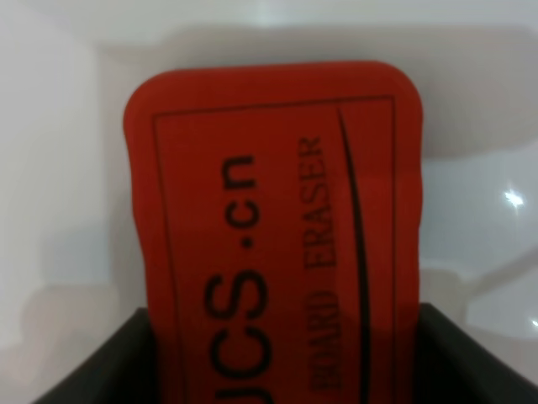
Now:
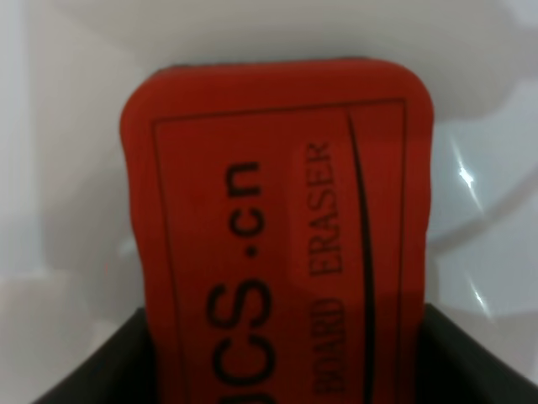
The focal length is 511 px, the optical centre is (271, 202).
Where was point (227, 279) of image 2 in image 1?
moved
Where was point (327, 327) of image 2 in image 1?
moved
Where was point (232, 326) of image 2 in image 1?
moved
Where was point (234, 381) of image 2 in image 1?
on the gripper
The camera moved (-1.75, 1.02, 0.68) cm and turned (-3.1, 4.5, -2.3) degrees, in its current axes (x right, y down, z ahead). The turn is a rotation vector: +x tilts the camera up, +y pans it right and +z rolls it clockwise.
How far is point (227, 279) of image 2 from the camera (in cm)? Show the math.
In image 1: it moved, so can't triangulate
Depth by eye ~ 9.0 cm
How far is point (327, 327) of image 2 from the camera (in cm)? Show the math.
In image 1: it moved, so can't triangulate
Depth by eye ~ 9.4 cm
